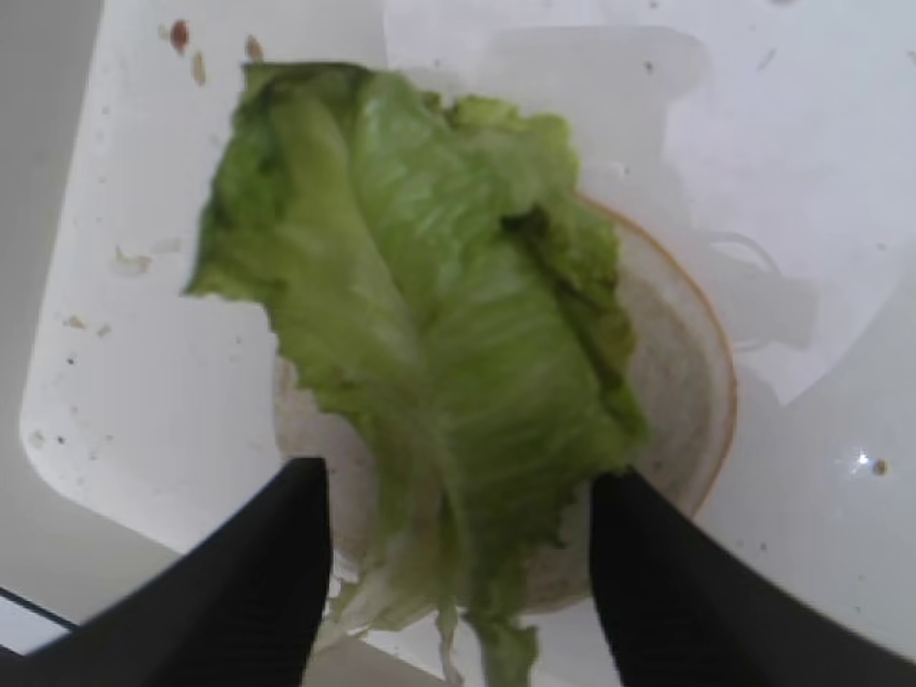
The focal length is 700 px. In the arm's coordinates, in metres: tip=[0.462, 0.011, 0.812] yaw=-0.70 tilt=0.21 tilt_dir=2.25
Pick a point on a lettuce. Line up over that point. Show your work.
Lettuce: at (427, 264)
Spot straight below the gripper: (493, 419)
Gap right in the image ≈ -0.005 m
Gap up in the image ≈ 0.044 m
Image right, in the arm's axes = (cos(yaw), sin(yaw)) = (cos(-0.70), sin(-0.70)) = (0.765, -0.644)
Image up, in the arm's axes = (-sin(yaw), cos(yaw)) = (0.644, 0.765)
Move = gap right × image right + gap up × image up = -0.005 × (0.765, -0.644) + 0.044 × (0.644, 0.765) = (0.025, 0.037) m
Goal = tip + move = (0.462, 0.011) + (0.025, 0.037) = (0.487, 0.048) m
Length of the move = √(0.025² + 0.037²) = 0.045 m
Lined up before the move (within 0.02 m)? 0.045 ≥ 0.02, so no
